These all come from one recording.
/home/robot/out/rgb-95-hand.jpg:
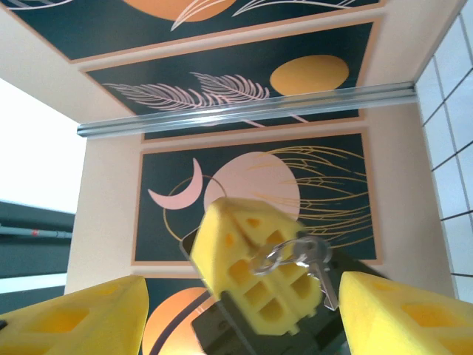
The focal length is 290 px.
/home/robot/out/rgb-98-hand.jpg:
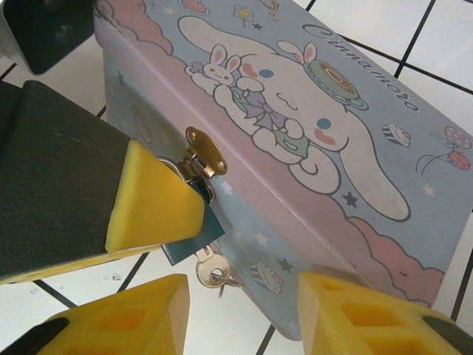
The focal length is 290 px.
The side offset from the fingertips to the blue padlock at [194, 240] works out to 2 centimetres to the left.
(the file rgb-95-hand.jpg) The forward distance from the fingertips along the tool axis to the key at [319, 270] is 3 centimetres.
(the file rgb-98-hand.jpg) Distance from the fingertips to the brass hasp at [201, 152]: 5 centimetres.
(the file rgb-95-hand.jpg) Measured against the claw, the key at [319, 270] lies right.
